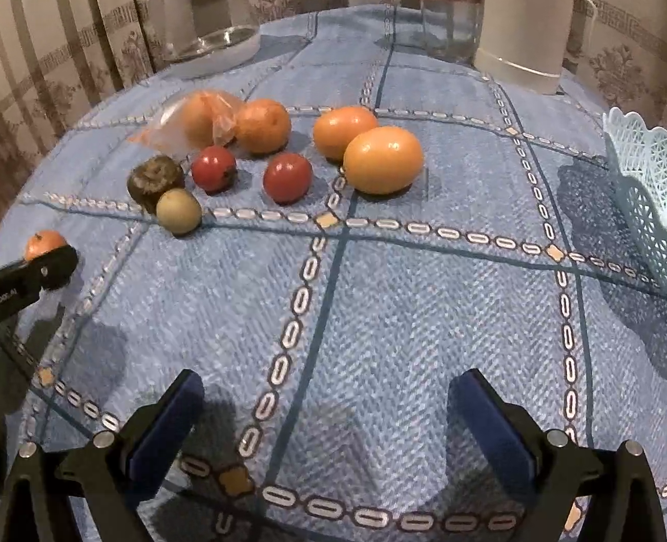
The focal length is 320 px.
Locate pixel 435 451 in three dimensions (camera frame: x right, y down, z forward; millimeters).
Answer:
(36, 63, 93)

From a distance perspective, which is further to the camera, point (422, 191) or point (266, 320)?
point (422, 191)

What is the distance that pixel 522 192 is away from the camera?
169 mm

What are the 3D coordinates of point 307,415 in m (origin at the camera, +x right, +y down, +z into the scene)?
(-0.009, 0.052, 0.106)

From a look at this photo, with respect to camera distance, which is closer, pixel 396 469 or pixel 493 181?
pixel 396 469

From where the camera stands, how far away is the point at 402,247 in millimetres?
149

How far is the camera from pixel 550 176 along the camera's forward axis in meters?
0.18

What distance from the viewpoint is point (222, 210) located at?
177mm

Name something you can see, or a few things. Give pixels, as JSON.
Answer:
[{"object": "glass jar", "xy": [447, 4]}, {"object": "white jug", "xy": [526, 20]}]

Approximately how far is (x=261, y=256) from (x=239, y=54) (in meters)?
0.39

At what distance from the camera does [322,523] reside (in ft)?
0.26

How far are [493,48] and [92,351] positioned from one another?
1.568 ft

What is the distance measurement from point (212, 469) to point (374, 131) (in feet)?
0.56

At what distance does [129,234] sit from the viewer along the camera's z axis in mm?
175

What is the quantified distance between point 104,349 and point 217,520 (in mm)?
100

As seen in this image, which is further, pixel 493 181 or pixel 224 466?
pixel 493 181

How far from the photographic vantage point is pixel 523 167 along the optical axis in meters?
0.18

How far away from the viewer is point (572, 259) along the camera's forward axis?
0.14 meters
